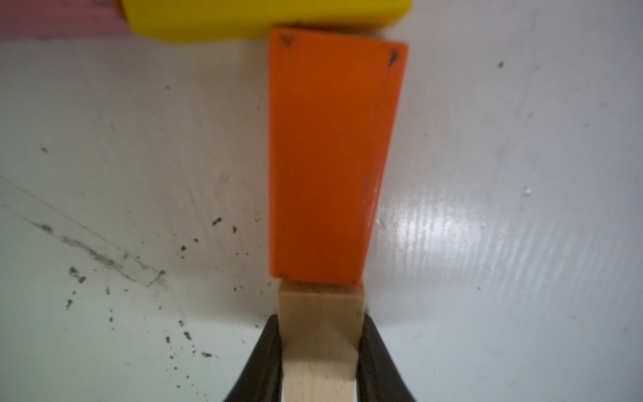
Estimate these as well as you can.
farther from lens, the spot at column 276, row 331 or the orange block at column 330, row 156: spot at column 276, row 331
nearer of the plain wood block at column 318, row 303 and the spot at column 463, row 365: plain wood block at column 318, row 303
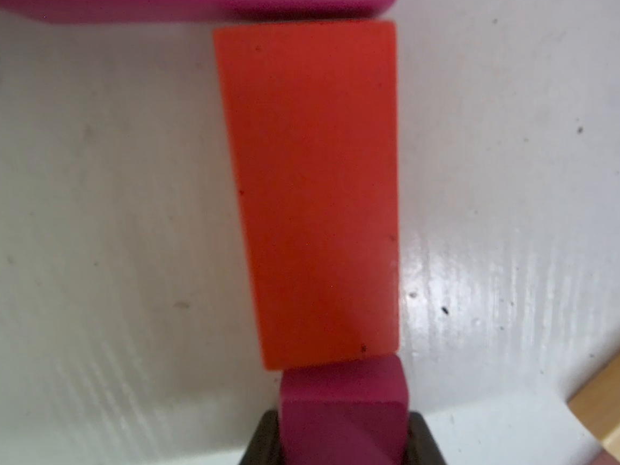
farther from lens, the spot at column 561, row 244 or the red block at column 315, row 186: spot at column 561, row 244
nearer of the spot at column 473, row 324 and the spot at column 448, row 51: spot at column 448, row 51
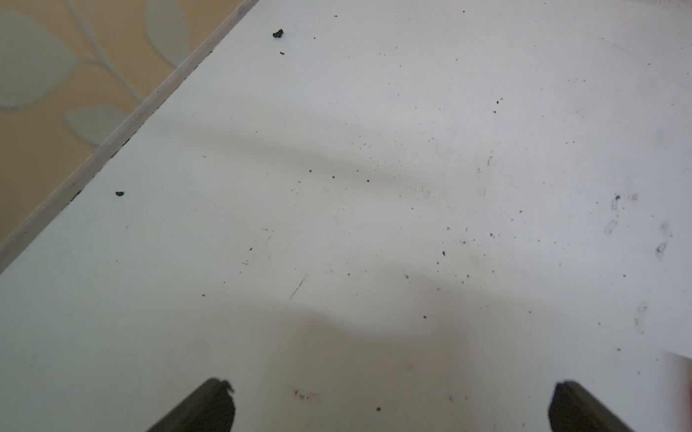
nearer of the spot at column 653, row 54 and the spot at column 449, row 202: spot at column 449, row 202
